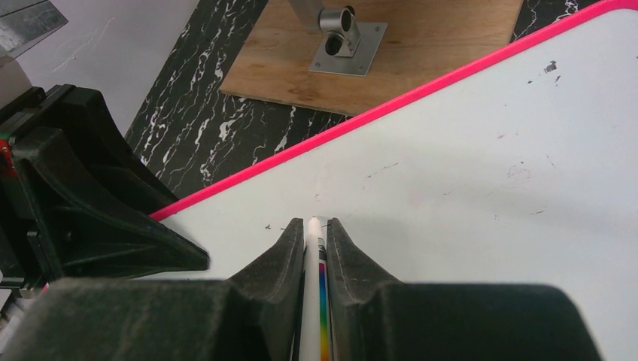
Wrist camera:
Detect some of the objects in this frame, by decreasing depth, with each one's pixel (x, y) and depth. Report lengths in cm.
metal mounting bracket: [349, 47]; 47.3 cm
wooden board: [424, 40]; 45.9 cm

